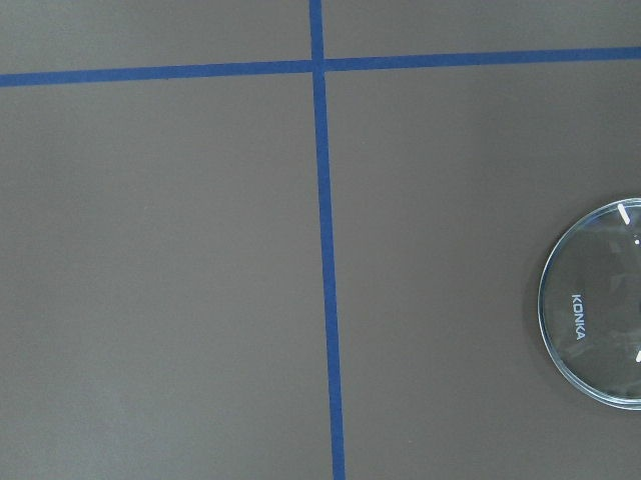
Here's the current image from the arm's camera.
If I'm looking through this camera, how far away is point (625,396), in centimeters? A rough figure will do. Roughly 38 cm.
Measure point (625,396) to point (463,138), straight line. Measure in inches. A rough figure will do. That's roughly 10 in.
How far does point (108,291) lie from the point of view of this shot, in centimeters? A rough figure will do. Point (108,291) sits about 38 cm away.
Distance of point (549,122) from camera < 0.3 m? No
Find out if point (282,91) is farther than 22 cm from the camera Yes
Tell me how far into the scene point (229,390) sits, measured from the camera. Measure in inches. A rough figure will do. I'd say 15 in.
